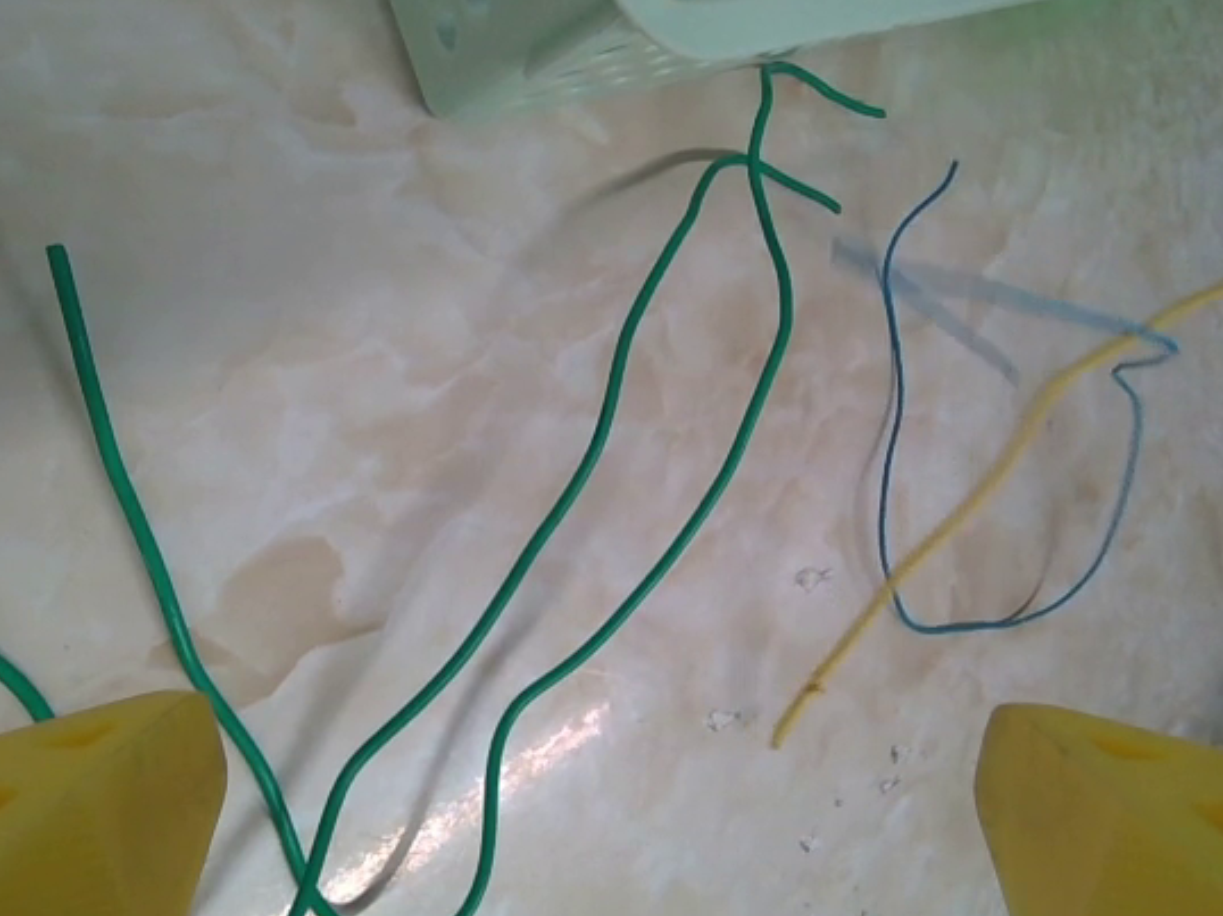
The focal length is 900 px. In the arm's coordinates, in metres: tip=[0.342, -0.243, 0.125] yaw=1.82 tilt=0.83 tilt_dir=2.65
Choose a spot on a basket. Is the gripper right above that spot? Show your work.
Basket: at (526, 5)
Where the gripper would land: (279, 637)
Error right in the image ≈ 0.019 m
Error up in the image ≈ 0.115 m
Image right, in the arm's axes = (cos(yaw), sin(yaw)) = (cos(1.82), sin(1.82)) = (-0.247, 0.969)
Image up, in the arm's axes = (-sin(yaw), cos(yaw)) = (-0.969, -0.247)
Move = error right * image right + error up * image up = 0.019 * (-0.247, 0.969) + 0.115 * (-0.969, -0.247) = (-0.116, -0.010) m
Goal = tip + move = (0.342, -0.243) + (-0.116, -0.010) = (0.226, -0.253) m
Distance to move = sqrt((-0.116)^2 + (-0.010)^2) = 0.116 m
Lined up (within 0.02 m)? 0.116 >= 0.02, so no
